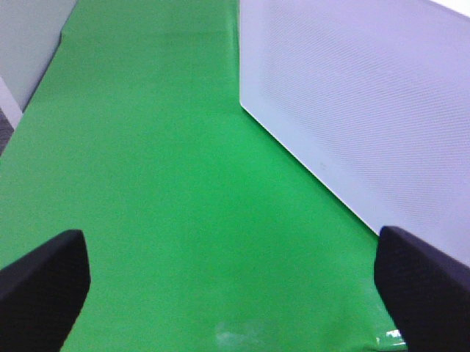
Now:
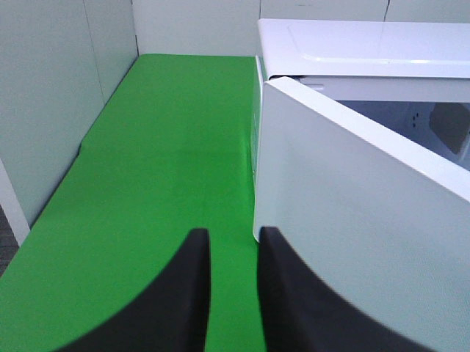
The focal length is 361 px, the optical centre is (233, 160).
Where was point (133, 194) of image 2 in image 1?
[120, 76]
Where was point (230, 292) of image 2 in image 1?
[220, 153]
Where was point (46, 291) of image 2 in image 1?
[48, 161]
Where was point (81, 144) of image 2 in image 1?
[61, 32]
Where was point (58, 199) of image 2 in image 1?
[46, 84]
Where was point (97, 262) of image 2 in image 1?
[92, 136]
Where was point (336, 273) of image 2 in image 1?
[315, 118]
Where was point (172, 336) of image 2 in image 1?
on the gripper
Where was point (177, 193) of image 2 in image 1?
[164, 74]
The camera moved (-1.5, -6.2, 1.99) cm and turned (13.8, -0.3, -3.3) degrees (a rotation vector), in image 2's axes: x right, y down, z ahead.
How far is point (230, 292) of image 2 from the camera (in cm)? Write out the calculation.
Match in image 1: (220, 153)
Lens distortion: small
With the camera's turn undone = (220, 153) rotated by (-13.8, 0.3, 3.3) degrees = (219, 241)
Parallax in y = 241 - 292 = -51 px
Pixels from centre = 241 - 160 = 81 px
Depth = (focal length * move down - pixels from centre * move ahead) / parallax = (361 * (-6.2) - 81 * 1.99) / (-51) = (-2238.2 - 161.19) / (-51) = -2399.39 / (-51) = 47.0 cm
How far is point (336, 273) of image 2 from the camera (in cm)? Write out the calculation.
Match in image 1: (315, 118)
Lens distortion: small
With the camera's turn undone = (315, 118) rotated by (-13.8, 0.3, 3.3) degrees = (317, 210)
Parallax in y = 210 - 273 = -63 px
Pixels from centre = 210 - 160 = 50 px
Depth = (focal length * move down - pixels from centre * move ahead) / parallax = (361 * (-6.2) - 50 * 1.99) / (-63) = (-2238.2 - 99.5) / (-63) = -2337.7 / (-63) = 37.1 cm
